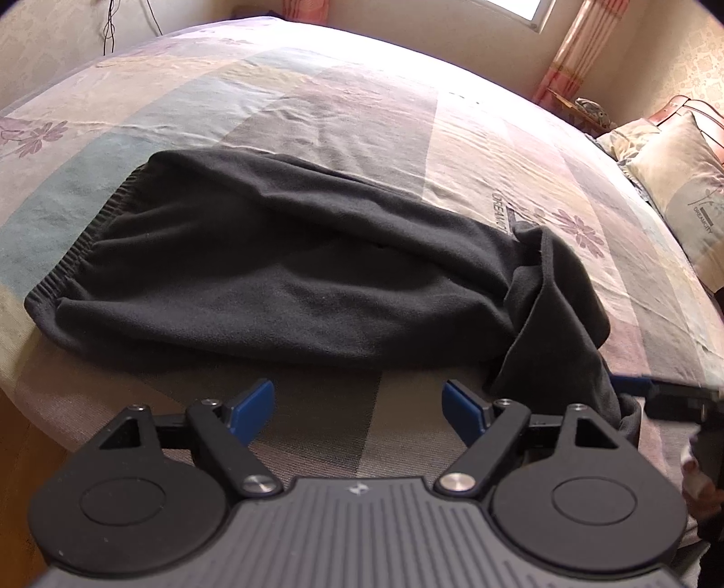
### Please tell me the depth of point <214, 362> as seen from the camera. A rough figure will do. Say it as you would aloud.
nineteen centimetres

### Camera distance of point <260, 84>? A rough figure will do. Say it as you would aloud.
forty-six centimetres

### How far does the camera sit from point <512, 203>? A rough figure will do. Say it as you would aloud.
forty-two centimetres

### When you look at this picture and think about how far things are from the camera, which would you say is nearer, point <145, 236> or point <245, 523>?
point <245, 523>

